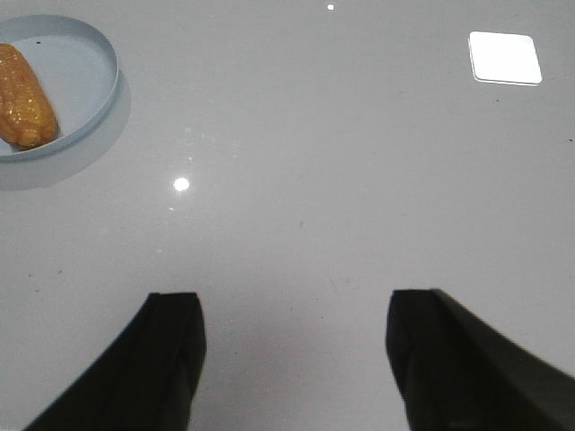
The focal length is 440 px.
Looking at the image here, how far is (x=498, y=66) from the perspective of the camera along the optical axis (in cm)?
48.0

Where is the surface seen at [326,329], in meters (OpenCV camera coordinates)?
(0.032, 0.095, 0.340)

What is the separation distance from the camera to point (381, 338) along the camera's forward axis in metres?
0.337

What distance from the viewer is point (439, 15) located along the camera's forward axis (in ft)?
1.701

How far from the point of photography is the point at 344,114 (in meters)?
0.443

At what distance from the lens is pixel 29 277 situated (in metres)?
0.355

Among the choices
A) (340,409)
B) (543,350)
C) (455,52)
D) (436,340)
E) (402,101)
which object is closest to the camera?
(436,340)

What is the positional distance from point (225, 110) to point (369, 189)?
164mm

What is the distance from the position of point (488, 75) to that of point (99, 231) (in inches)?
16.39

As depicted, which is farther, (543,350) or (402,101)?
(402,101)

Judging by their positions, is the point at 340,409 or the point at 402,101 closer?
the point at 340,409

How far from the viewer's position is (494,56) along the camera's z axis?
48.7 cm

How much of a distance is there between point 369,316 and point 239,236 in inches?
4.90

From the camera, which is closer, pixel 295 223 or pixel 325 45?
pixel 295 223

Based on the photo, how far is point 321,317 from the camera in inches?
13.55

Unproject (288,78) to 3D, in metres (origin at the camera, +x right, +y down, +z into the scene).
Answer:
(0.004, -0.133, 0.465)

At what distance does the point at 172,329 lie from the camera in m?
0.095

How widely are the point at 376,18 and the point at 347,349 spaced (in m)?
0.375

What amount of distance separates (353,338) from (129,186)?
0.764 feet

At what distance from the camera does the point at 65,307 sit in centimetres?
34.4

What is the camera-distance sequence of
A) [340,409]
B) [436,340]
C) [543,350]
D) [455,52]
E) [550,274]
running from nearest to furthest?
1. [436,340]
2. [340,409]
3. [543,350]
4. [550,274]
5. [455,52]

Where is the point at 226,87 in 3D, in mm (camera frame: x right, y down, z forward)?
(-60, -121, 457)

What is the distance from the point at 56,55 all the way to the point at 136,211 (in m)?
0.218
